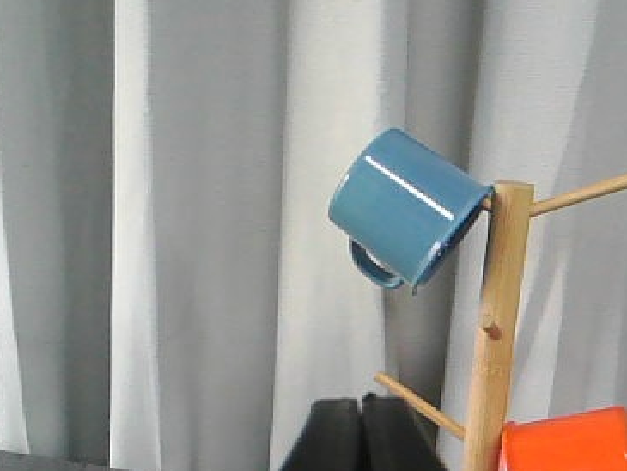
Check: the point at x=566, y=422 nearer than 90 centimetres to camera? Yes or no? yes
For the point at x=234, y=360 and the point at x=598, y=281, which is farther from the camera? point at x=234, y=360
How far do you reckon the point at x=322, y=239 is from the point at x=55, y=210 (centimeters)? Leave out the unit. 22.3
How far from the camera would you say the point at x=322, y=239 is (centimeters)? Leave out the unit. 62.7
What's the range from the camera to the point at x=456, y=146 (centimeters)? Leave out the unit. 60.1
